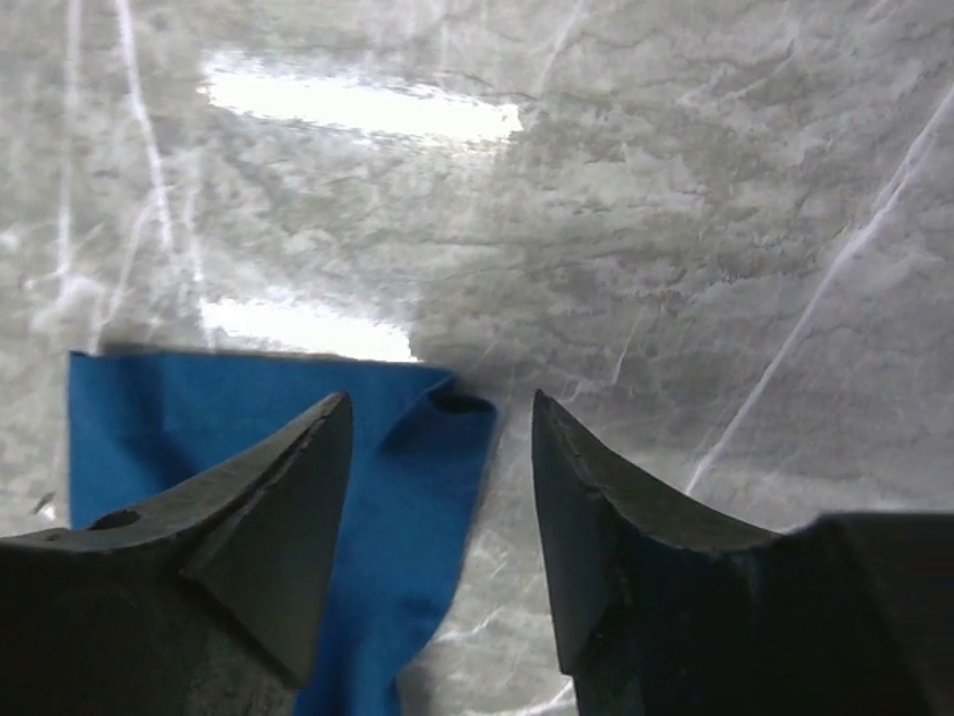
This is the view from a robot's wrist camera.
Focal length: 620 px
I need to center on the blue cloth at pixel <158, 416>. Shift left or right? left
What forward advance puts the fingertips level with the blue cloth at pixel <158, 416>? about 2.2 cm
